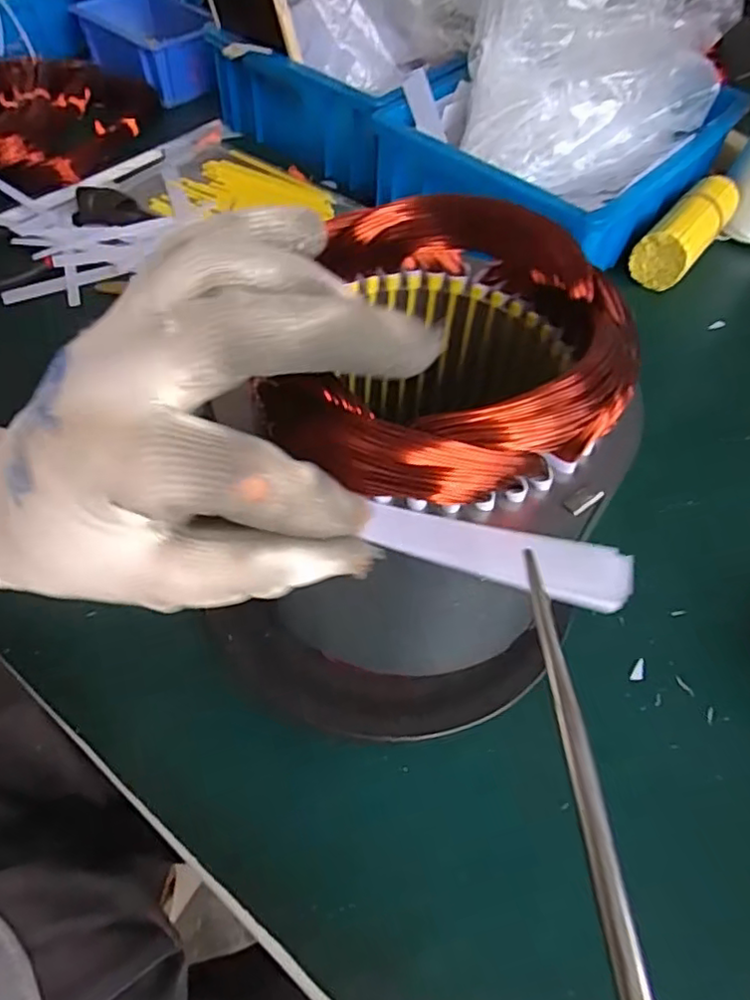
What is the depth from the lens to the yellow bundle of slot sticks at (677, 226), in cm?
51.9
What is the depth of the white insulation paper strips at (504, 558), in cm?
18.8
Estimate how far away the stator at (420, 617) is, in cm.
26.6
